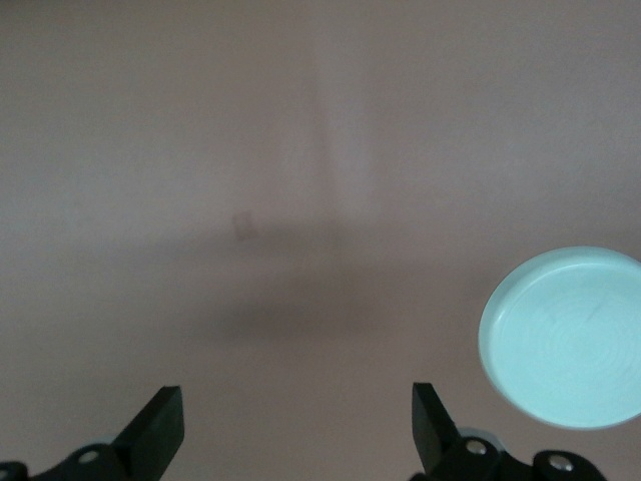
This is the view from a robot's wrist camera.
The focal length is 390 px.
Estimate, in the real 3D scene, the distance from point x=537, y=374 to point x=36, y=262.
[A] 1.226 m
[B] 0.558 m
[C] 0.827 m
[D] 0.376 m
B
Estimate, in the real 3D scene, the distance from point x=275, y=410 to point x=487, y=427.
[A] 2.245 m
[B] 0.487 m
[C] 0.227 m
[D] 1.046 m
C
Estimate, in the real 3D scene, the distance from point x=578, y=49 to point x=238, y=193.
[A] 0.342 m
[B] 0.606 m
A
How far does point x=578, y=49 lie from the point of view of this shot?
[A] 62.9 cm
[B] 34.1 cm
B
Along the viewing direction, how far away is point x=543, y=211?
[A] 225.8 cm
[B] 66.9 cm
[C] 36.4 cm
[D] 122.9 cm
C
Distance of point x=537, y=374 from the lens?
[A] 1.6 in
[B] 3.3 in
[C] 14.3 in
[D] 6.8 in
C
